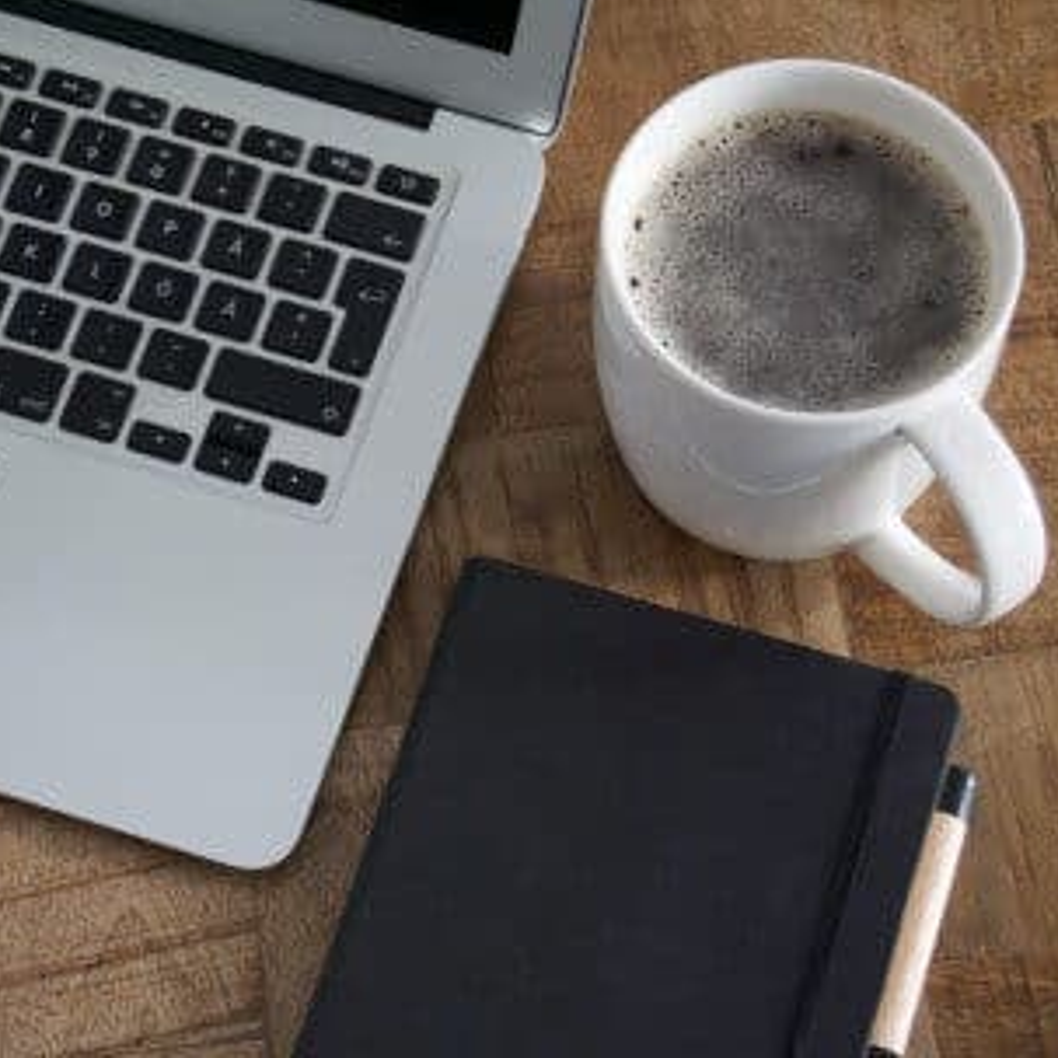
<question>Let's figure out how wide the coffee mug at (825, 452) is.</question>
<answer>95 mm</answer>
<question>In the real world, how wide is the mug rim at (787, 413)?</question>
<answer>79 mm</answer>
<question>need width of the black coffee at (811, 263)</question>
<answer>80 mm</answer>
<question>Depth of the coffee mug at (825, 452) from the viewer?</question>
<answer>818 mm</answer>
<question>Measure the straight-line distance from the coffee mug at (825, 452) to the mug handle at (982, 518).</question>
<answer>39 mm</answer>
